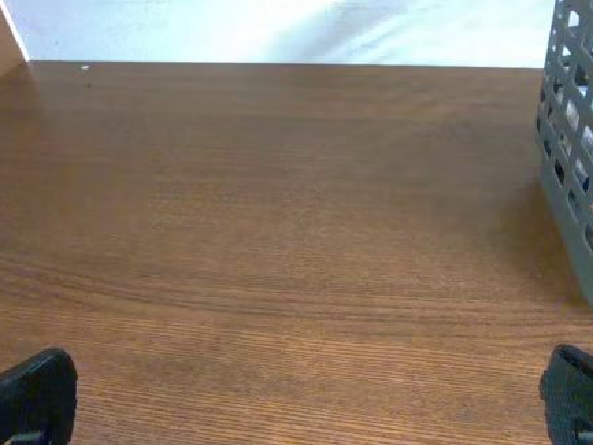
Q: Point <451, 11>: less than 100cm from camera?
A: Yes.
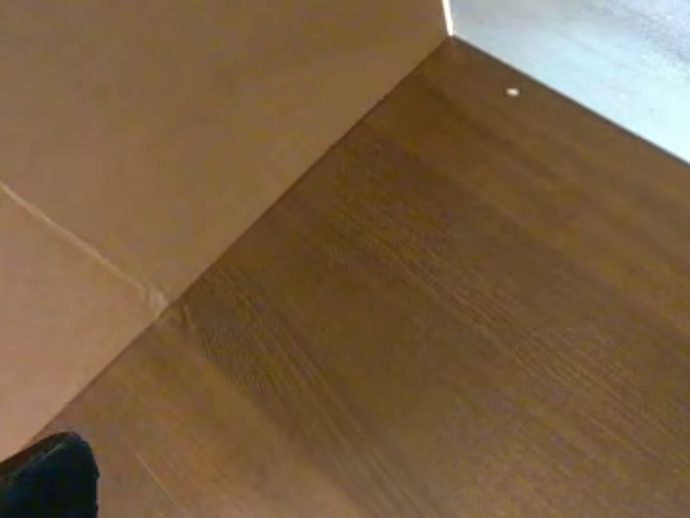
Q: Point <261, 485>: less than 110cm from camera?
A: Yes.
